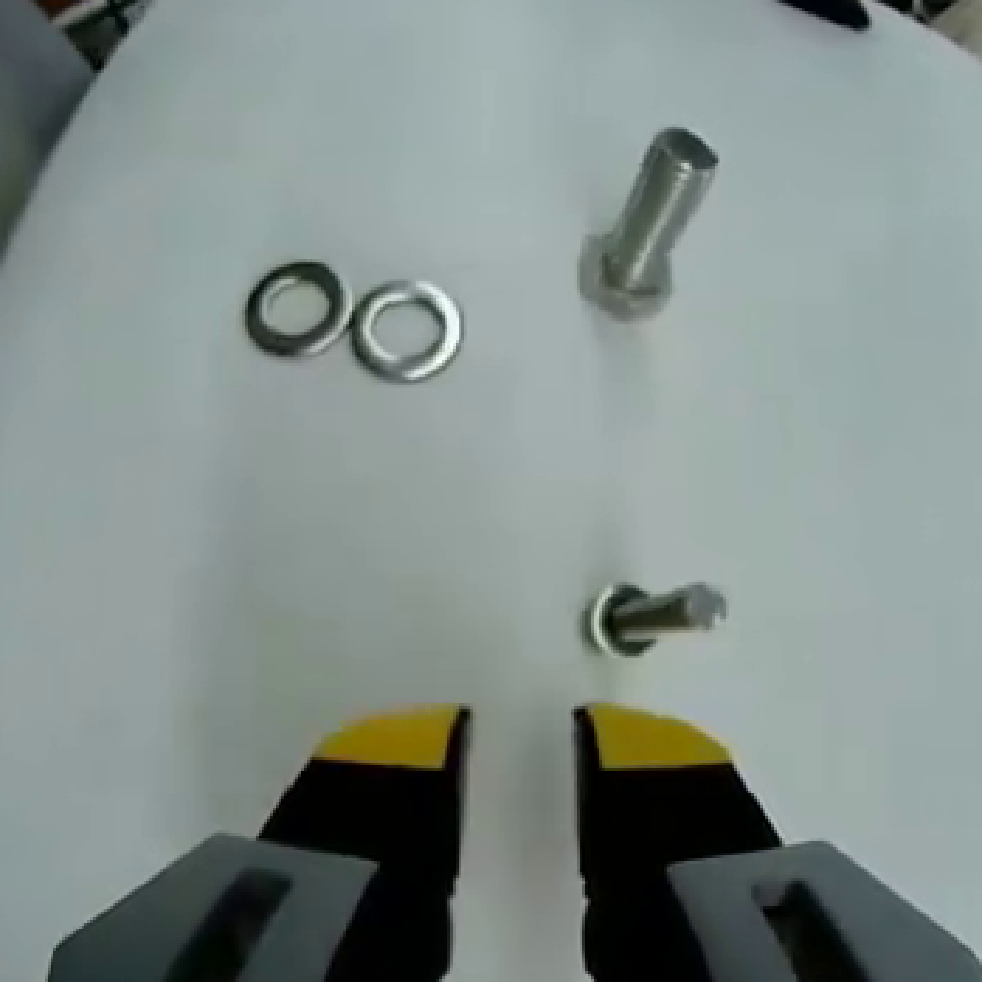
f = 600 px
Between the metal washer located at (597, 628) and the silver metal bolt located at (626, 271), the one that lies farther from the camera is the silver metal bolt.
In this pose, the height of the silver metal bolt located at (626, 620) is 0.060 meters.
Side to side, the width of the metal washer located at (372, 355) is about 0.033 meters.
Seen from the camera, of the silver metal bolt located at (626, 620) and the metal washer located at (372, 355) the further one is the metal washer.
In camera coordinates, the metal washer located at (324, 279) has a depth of 0.184 meters.
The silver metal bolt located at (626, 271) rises 0.065 meters from the tabletop.
